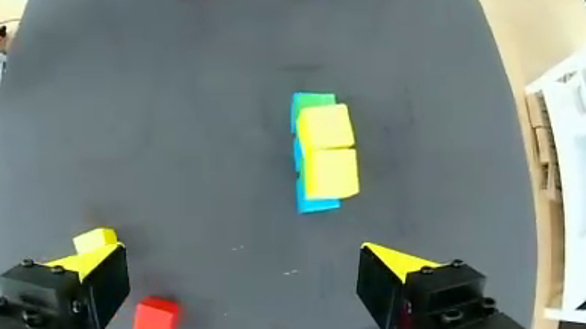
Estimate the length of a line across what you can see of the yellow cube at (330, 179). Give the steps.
Physical size ≈ 3.3 cm
Opposite edges: (329, 149), (332, 197)
Size in pixels = √((332 - 329)² + (197 - 149)²) = 48 px
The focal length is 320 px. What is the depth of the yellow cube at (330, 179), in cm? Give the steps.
Depth = focal length × physical size / size in pixels = 320 × 3.3 / 48 = 22.0 cm
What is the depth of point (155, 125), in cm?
30.7
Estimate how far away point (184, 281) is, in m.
0.27
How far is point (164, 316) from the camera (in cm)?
22.7
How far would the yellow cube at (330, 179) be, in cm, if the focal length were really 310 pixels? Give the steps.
Depth = focal length × physical size / size in pixels = 310 × 3.3 / 48 = 21.3 cm
